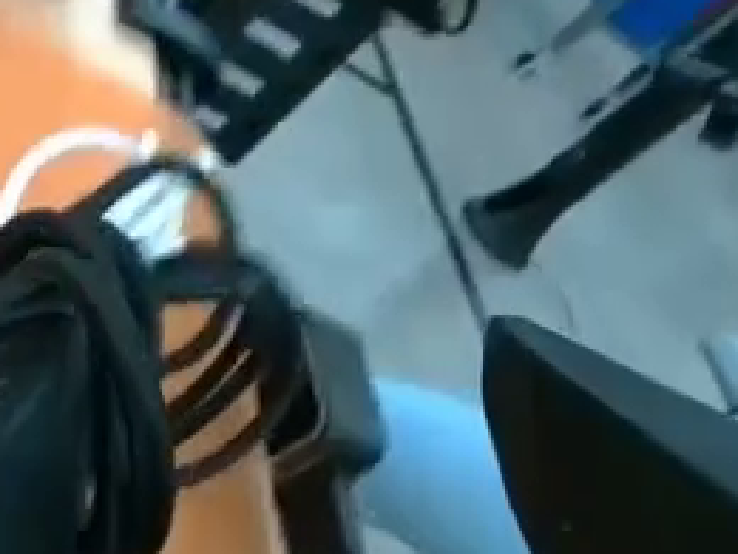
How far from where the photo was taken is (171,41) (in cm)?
40.9

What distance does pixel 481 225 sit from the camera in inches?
108.80

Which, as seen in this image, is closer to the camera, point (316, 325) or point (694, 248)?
point (316, 325)

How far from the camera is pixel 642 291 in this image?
3.437 metres

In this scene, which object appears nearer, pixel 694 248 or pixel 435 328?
pixel 435 328

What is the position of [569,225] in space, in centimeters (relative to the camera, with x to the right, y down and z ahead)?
(66.1, -18.0, 330.8)

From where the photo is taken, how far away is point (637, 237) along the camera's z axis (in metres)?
3.774

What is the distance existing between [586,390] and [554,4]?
4.819 metres

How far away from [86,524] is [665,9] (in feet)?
13.985

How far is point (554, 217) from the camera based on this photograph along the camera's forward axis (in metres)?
2.774

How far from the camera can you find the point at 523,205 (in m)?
2.755

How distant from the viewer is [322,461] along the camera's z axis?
25.8cm

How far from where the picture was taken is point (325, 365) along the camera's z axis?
267mm

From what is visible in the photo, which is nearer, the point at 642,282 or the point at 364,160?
the point at 364,160

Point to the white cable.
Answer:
(89, 157)

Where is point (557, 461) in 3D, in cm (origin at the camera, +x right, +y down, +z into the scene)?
(1.7, 1.7, 9.4)

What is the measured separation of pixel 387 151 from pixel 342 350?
7.856ft

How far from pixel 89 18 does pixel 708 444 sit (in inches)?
14.08
